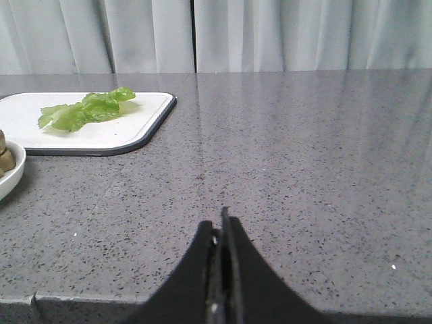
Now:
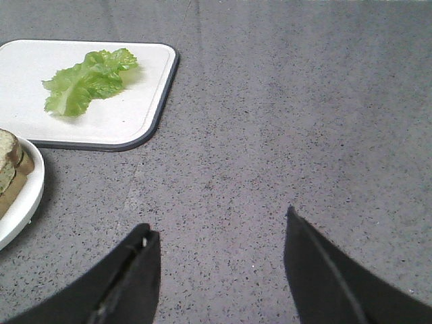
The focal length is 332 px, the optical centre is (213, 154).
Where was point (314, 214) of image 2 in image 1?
[317, 195]
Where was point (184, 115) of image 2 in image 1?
[178, 133]
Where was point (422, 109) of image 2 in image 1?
[416, 125]
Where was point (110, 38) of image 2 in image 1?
hidden
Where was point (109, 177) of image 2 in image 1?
[92, 173]
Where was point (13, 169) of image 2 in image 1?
out of view
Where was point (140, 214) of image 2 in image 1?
[122, 198]
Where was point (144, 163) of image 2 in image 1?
[132, 163]
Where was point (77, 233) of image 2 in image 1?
[48, 214]
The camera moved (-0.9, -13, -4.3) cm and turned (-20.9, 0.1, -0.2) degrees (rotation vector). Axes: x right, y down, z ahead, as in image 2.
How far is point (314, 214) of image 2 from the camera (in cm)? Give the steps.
Match in image 1: (317, 195)
Lens distortion: small
Corrected for the turn = (317, 195) rotated by (20.9, -0.1, 0.2) degrees = (319, 72)
Shift in y = 72 - 214 = -142 px
Pixels from centre = 72 - 154 = -82 px
Depth = (focal length * move down - pixels from centre * move ahead) / shift = (332 * (-13) - (-82) * (-4.3)) / (-142) = (-4316 - 352.6) / (-142) = -4668.6 / (-142) = 32.9 cm
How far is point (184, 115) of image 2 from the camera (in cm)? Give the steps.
Match in image 1: (178, 133)
Lens distortion: small
Corrected for the turn = (178, 133) rotated by (20.9, -0.1, 0.2) degrees = (174, 2)
Shift in y = 2 - 115 = -113 px
Pixels from centre = 2 - 154 = -152 px
Depth = (focal length * move down - pixels from centre * move ahead) / shift = (332 * (-13) - (-152) * (-4.3)) / (-113) = (-4316 - 653.6) / (-113) = -4969.6 / (-113) = 44.0 cm
